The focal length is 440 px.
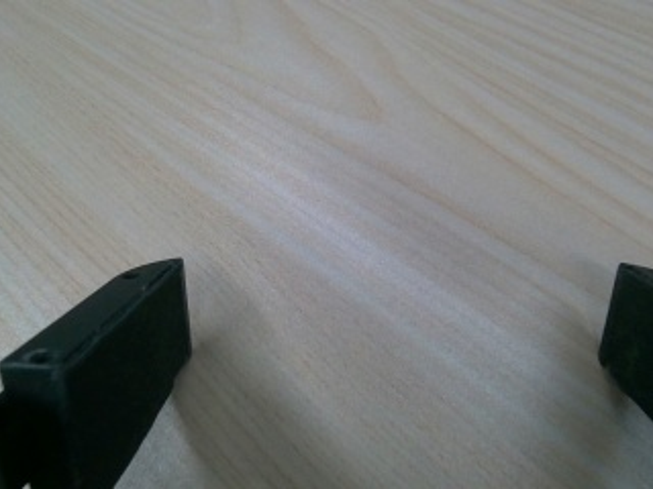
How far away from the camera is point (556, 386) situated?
9.0cm

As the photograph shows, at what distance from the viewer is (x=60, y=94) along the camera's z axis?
13.6 centimetres

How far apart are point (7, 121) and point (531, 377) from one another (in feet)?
0.51

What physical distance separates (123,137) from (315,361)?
0.275 feet

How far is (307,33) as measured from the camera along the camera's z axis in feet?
0.47

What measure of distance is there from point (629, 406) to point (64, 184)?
145 millimetres

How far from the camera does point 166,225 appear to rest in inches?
4.45

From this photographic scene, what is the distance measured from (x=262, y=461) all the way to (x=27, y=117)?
117 millimetres

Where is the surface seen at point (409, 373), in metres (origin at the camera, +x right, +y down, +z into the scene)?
(0.018, 0.028, 0.093)

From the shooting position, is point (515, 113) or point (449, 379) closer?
point (449, 379)

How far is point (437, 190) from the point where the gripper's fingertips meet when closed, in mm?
27

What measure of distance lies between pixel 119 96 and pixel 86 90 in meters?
0.01

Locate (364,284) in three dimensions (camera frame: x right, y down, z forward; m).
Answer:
(0.009, 0.009, 0.103)

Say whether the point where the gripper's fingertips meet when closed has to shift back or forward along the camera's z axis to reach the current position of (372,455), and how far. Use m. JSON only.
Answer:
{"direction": "back", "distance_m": 0.025}

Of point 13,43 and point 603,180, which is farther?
point 13,43

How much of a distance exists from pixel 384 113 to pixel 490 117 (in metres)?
0.03

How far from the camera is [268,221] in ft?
0.37

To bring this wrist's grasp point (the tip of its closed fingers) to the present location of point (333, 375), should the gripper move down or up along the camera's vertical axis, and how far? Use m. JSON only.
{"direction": "down", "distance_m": 0.019}

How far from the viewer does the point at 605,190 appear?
4.39 inches

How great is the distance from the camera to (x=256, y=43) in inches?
5.60

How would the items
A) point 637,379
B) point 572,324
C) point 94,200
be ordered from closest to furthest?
point 637,379 → point 572,324 → point 94,200

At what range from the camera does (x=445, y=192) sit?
0.373 feet

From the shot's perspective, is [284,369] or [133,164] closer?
[284,369]

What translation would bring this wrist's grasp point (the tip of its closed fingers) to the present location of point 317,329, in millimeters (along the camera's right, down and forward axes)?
(-17, 10, -13)

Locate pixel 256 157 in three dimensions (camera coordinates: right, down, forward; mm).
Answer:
(-19, -24, 121)

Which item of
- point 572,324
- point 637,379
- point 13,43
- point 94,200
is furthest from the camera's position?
point 13,43

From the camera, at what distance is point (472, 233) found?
108 millimetres
